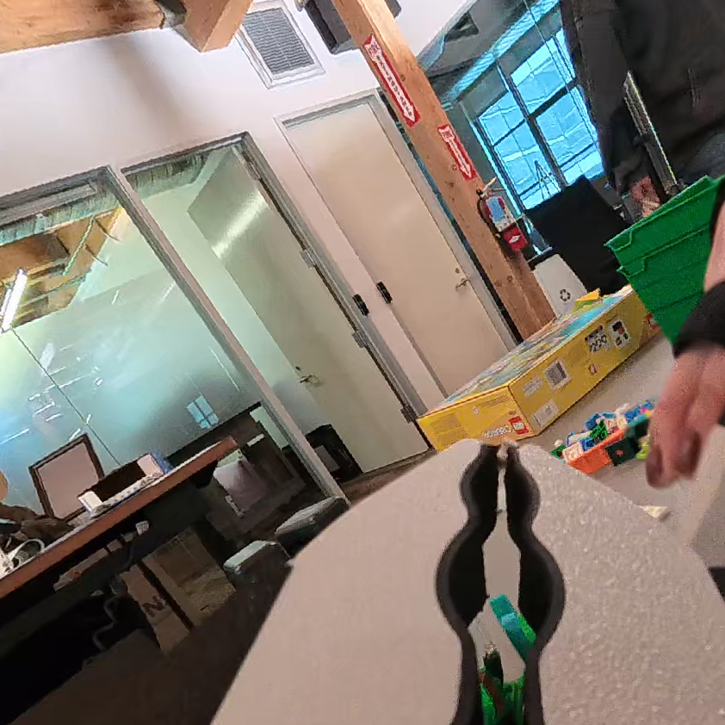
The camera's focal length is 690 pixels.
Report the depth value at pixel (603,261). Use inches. About 94.5 inches.
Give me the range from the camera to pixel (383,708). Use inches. About 2.7 inches.
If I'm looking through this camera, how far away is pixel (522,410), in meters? About 0.691 meters.
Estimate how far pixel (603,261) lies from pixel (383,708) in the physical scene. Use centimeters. About 250.9 centimeters.
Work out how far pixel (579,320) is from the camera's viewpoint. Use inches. About 32.3 inches.
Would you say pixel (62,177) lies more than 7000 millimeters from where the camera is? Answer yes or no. No.
